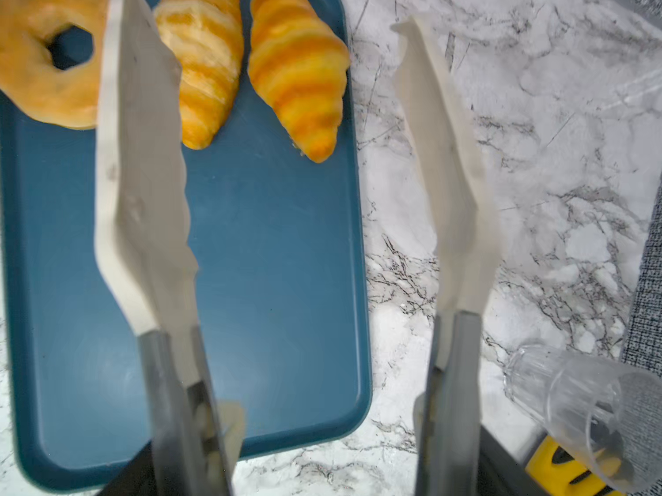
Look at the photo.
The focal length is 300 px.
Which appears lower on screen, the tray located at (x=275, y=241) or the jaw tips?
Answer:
the jaw tips
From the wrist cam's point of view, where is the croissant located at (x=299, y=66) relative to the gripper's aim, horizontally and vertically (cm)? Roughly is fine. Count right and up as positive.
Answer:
(-2, +10)
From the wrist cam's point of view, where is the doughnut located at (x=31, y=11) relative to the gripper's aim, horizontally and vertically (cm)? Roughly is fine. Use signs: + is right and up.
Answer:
(-20, +13)
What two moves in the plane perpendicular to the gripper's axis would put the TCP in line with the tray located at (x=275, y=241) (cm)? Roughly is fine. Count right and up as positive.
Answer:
(-4, -3)
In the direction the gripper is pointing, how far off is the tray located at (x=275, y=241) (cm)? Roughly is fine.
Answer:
16
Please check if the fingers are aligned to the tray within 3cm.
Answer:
nope
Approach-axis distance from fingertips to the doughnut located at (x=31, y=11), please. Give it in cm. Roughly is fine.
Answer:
19
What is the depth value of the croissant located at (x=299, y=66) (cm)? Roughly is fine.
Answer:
22
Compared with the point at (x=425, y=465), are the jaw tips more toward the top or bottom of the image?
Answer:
top
